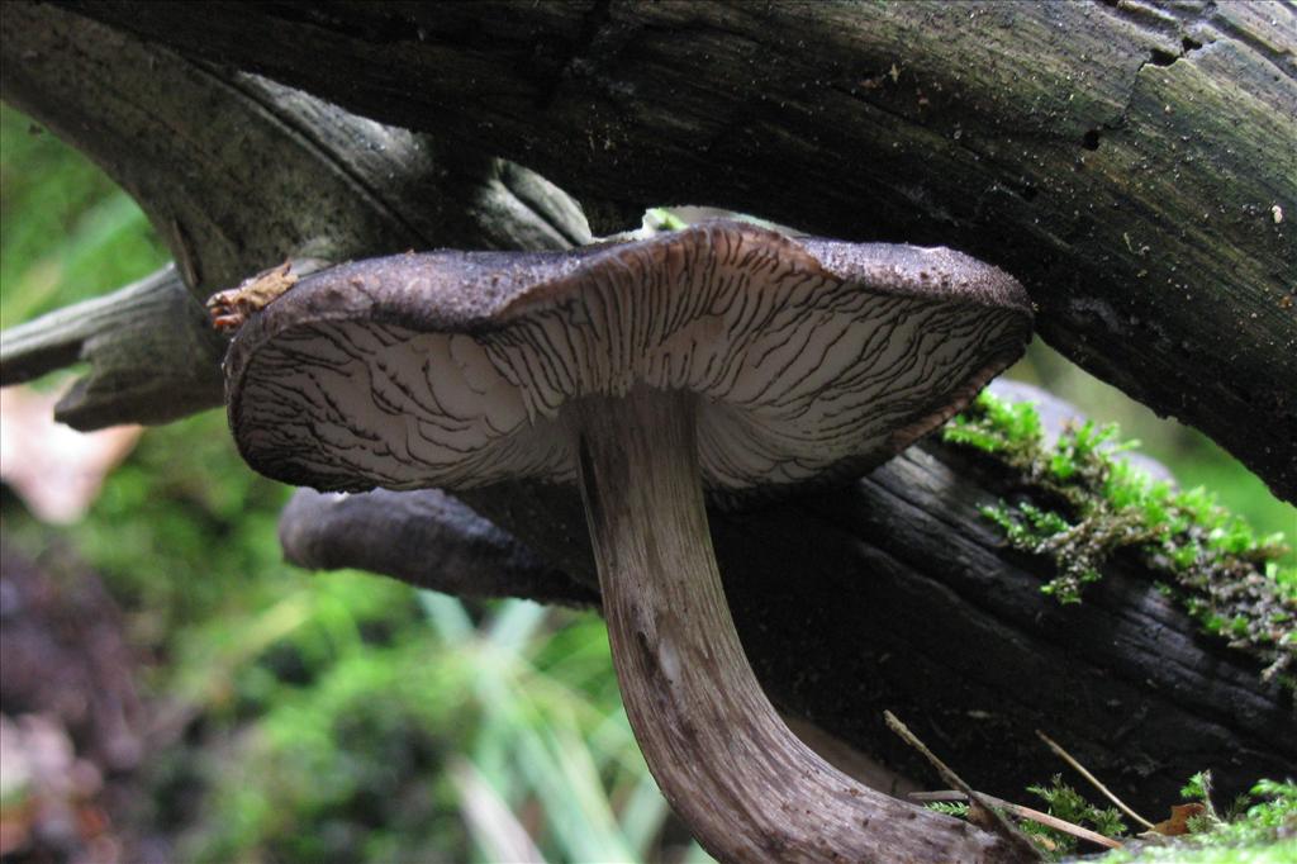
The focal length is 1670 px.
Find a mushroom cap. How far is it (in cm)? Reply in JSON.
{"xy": [614, 332], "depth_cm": 17.7}
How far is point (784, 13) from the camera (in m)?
0.189
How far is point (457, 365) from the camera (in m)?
0.182
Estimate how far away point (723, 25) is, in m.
0.189
